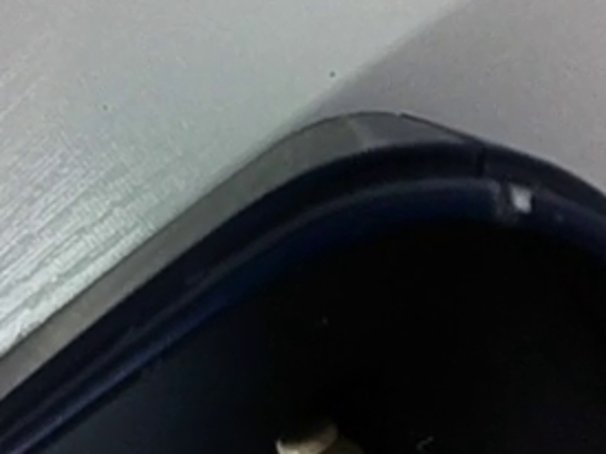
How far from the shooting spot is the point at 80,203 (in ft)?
0.334

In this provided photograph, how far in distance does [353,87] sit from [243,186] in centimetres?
2.0

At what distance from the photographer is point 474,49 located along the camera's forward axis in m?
0.098

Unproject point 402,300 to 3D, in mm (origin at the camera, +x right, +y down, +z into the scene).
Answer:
(14, 10, 102)

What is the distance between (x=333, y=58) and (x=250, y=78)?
0.011 m

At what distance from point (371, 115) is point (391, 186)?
0.055 metres

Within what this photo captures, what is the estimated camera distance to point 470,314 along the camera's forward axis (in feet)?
0.337

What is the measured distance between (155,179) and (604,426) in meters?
0.075

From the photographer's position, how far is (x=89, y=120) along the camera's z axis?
0.100 metres

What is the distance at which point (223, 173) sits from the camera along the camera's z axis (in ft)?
0.332

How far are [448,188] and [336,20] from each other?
5.9cm

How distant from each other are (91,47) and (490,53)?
2.10 inches

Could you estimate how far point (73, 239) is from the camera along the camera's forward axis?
10.3cm

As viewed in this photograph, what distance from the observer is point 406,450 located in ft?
0.351

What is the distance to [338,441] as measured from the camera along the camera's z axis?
3.89 inches

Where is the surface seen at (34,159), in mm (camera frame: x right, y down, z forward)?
(-37, -10, 101)

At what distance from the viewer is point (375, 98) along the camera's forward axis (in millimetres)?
99

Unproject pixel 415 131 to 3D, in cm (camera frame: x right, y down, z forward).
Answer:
(1.4, -1.2, 9.6)
